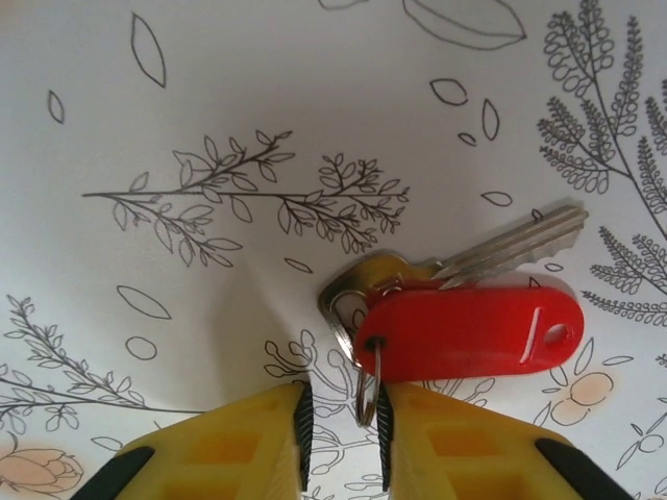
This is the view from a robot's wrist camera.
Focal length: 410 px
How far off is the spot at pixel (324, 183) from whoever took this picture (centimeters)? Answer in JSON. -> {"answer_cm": 7.2}
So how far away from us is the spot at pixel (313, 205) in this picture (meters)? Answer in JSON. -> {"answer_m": 0.073}
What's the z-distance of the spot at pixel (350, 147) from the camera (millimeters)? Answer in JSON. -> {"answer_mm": 69}
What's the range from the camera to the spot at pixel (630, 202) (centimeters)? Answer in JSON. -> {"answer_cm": 7.6}
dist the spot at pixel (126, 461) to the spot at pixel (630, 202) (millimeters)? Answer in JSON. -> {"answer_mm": 98}
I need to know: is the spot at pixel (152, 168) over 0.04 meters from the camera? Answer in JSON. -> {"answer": true}
